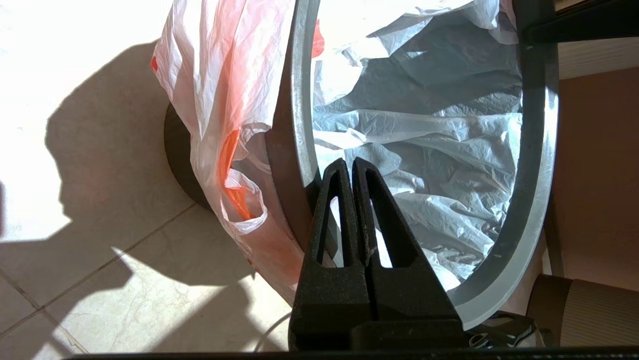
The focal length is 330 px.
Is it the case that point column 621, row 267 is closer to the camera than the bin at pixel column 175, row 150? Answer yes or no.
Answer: no
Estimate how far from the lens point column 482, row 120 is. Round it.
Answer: about 25 cm
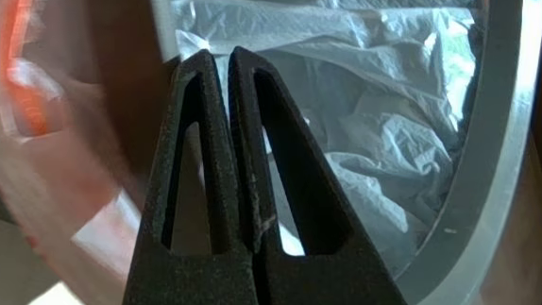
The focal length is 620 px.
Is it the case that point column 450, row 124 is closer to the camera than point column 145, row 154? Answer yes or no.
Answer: no
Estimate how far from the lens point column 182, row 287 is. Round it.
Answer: about 8 cm
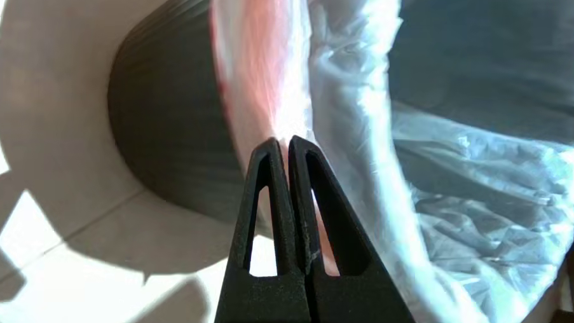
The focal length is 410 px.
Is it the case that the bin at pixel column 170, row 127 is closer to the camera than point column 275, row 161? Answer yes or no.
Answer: no
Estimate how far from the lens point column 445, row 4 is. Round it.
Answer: about 30 cm
